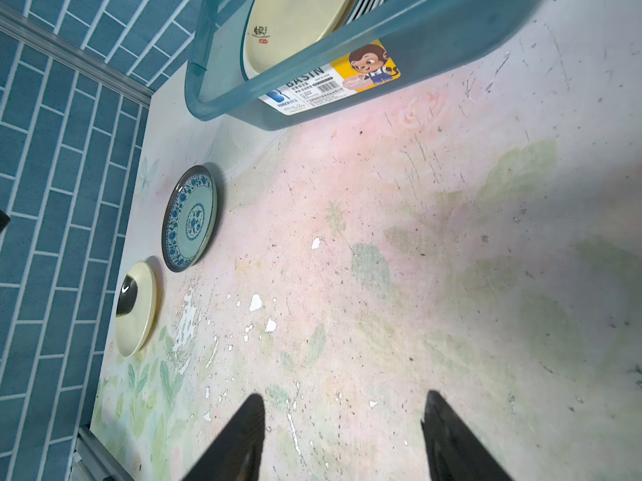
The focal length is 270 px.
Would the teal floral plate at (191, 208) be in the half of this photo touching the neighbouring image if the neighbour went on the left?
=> yes
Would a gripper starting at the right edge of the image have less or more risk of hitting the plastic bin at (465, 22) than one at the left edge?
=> more
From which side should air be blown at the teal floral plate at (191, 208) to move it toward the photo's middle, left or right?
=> left
